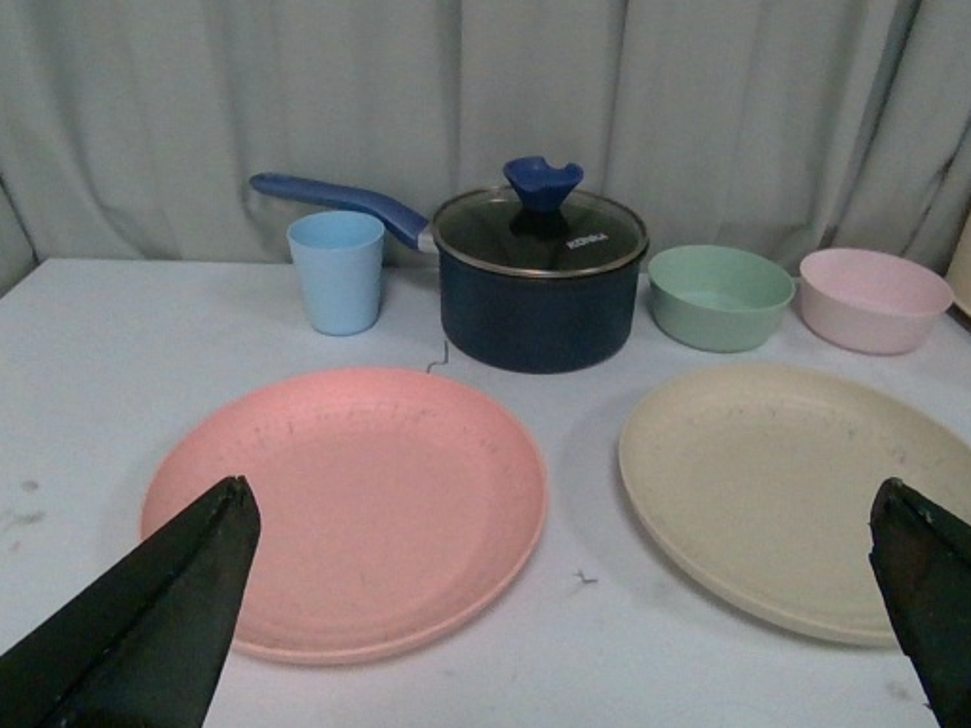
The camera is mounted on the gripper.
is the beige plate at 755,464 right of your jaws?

Yes

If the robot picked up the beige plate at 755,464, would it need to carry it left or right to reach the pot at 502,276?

Left

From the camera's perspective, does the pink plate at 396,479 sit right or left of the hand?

Left

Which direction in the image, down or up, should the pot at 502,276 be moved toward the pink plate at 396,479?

Down

